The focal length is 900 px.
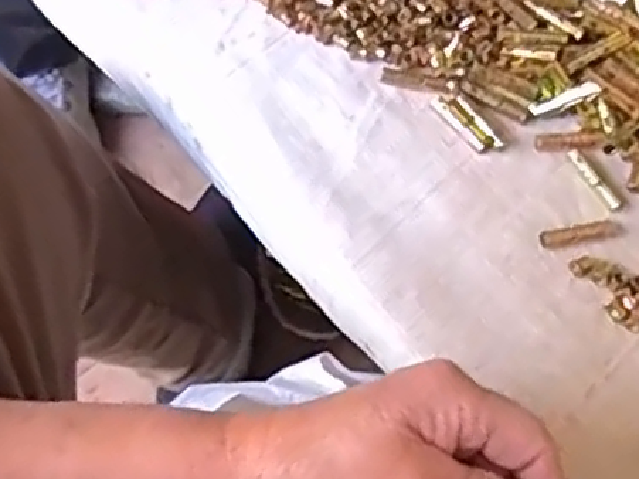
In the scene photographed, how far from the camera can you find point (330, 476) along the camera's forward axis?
0.330 m

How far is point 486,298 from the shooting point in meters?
0.469

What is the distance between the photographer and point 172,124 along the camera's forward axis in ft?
1.741

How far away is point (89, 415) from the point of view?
36.1cm

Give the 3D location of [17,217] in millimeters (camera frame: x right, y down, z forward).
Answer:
(-159, -13, 486)

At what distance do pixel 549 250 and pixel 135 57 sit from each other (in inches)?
10.33

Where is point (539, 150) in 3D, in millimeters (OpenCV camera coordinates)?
(123, -50, 496)

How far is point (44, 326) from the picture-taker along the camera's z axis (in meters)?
0.504

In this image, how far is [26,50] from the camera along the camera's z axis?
797mm

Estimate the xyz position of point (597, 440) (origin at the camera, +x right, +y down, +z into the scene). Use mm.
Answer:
(136, 97, 446)

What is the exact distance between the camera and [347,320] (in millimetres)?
484

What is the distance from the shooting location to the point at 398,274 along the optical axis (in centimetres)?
47.2

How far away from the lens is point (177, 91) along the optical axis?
0.520m
